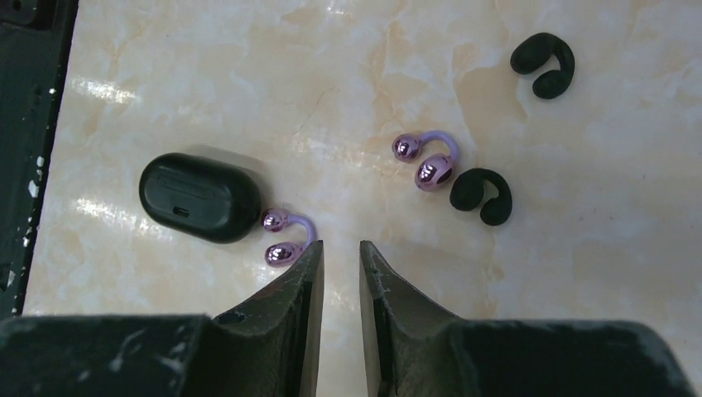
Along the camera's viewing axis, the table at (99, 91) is 21.2 cm out.
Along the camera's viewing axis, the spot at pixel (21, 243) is 23.2 cm out.
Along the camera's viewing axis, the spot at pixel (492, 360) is 3.2 cm out.
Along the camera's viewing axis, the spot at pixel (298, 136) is 18.3 cm out.
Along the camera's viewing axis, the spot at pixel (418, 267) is 17.1 cm out.
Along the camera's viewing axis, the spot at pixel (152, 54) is 20.2 cm out.
